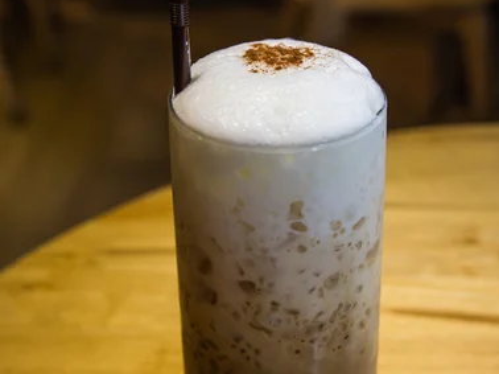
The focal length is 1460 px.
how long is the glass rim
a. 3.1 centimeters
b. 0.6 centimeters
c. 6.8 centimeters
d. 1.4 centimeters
c
